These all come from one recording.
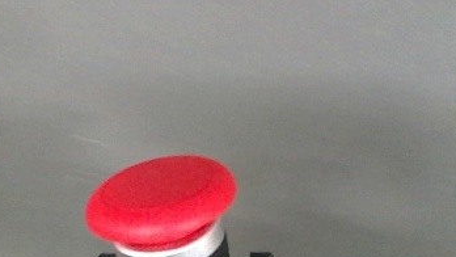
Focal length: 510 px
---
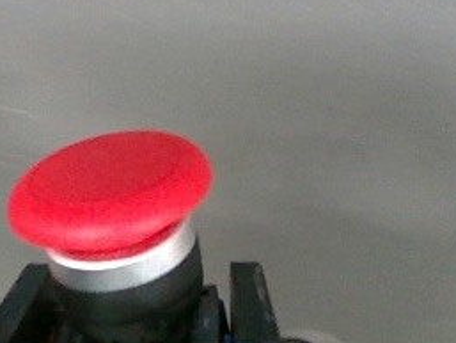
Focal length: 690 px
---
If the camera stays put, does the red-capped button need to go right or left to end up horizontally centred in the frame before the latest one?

Right

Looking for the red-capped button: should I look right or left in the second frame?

Left

